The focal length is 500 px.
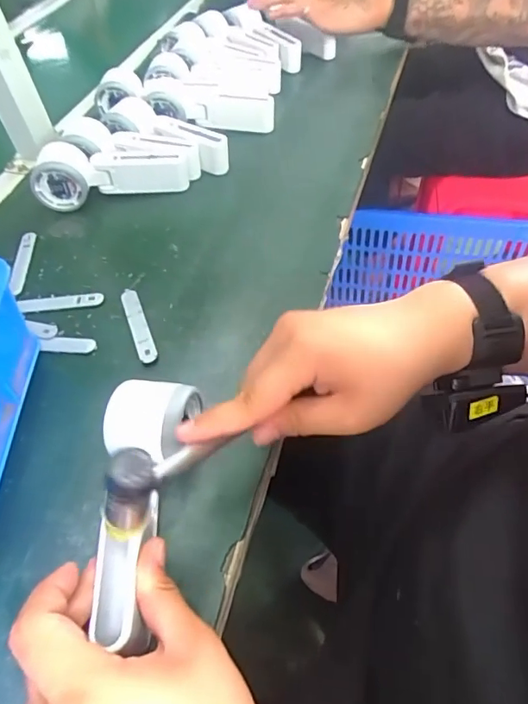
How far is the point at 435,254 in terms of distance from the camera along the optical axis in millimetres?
1092

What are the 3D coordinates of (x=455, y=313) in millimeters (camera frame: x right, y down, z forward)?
(121, -24, 316)

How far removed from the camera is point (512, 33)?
67.4 centimetres

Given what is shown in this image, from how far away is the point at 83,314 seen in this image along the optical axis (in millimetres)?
464

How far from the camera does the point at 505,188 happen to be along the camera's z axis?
1.020 metres

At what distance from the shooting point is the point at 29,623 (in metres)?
0.225

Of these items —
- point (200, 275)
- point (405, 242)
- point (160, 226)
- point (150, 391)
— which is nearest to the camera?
point (150, 391)

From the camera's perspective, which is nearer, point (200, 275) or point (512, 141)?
point (200, 275)

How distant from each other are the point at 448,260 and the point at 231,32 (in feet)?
2.162

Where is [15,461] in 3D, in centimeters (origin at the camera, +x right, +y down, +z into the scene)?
(-18.7, 8.2, 37.5)

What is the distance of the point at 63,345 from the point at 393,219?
0.805 meters

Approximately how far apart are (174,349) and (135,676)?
0.252m

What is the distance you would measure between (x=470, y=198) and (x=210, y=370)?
0.871 meters

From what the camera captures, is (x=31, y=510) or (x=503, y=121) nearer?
(x=31, y=510)

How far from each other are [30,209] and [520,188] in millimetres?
924

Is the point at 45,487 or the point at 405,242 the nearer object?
the point at 45,487

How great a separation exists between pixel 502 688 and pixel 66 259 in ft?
1.619

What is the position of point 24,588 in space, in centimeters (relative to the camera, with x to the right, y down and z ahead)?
(-15.3, 15.1, 31.8)

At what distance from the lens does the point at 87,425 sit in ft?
1.278

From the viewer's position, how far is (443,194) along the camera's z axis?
3.459 ft

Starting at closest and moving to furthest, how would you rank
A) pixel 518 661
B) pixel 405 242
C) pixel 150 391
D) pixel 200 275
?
pixel 518 661 < pixel 150 391 < pixel 200 275 < pixel 405 242

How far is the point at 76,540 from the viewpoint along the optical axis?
334mm

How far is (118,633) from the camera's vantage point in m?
0.260
